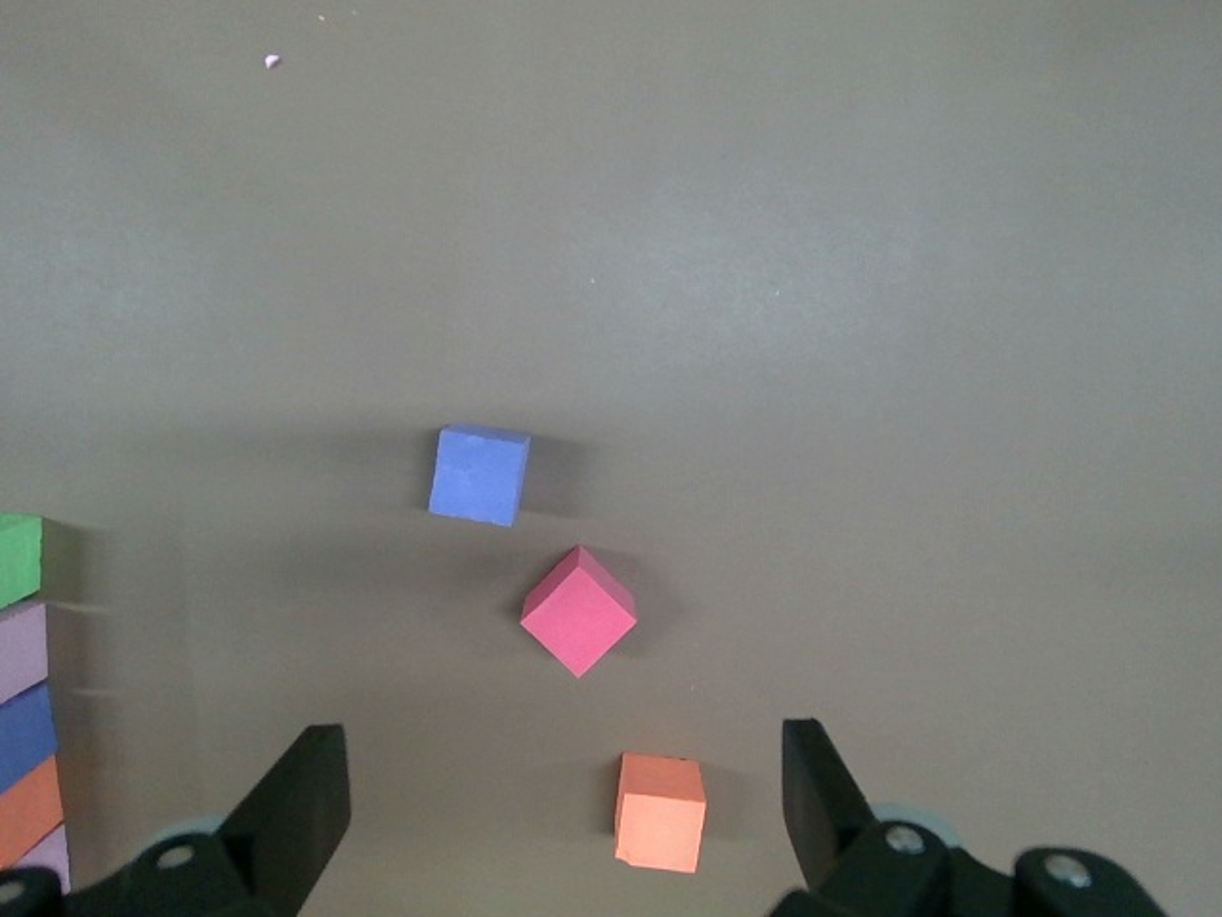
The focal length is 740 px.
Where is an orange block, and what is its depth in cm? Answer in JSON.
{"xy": [659, 807], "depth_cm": 54.7}
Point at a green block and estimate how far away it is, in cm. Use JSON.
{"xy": [20, 530], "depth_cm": 54.2}
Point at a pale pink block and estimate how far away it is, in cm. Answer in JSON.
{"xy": [23, 625], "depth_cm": 55.0}
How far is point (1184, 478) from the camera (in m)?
0.572
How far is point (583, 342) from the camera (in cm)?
54.9
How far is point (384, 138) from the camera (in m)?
0.524
